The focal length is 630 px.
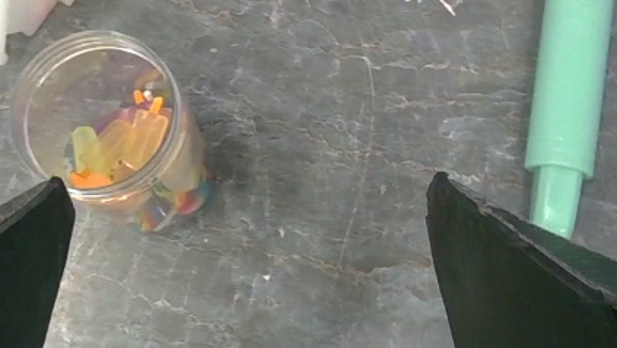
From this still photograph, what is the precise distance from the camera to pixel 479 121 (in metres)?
0.348

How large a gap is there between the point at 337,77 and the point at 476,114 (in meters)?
0.077

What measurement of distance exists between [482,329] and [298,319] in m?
0.212

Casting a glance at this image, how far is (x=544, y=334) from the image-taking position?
0.312 ft

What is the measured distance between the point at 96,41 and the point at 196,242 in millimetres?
131

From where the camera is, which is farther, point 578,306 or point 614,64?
point 614,64

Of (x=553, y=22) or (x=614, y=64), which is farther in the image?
(x=614, y=64)

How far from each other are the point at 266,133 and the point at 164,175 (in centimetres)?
11.7

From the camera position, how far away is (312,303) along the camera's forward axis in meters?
0.326

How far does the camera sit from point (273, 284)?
32.7 centimetres

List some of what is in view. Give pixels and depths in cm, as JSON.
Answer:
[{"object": "jar", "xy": [105, 127], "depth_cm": 23.7}]

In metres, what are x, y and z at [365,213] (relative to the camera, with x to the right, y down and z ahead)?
(0.029, 0.020, 0.336)

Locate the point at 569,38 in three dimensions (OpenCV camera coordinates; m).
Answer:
(0.132, -0.069, 0.327)

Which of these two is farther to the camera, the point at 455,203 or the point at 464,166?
the point at 464,166

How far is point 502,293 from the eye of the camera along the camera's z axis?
0.362 feet

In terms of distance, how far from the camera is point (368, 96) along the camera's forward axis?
349mm

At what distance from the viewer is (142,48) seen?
0.231 meters

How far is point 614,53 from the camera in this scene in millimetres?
360
